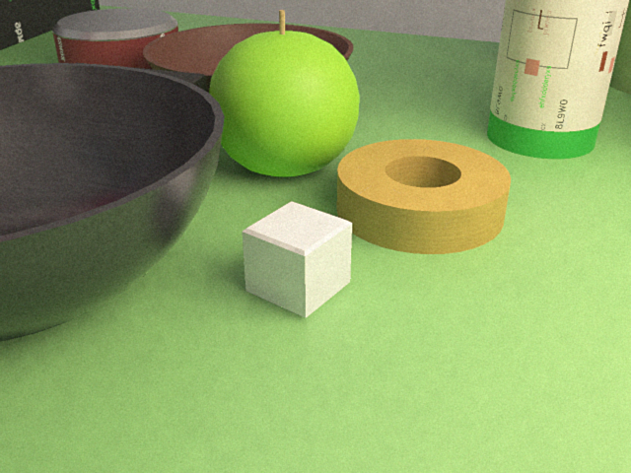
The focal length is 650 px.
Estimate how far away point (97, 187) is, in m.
0.275
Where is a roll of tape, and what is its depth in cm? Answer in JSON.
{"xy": [421, 209], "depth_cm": 24.4}
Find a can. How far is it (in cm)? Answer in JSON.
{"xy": [110, 35], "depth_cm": 42.3}
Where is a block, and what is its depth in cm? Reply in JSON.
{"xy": [297, 257], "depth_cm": 20.6}
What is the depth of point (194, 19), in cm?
61.8
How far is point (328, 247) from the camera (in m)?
0.214
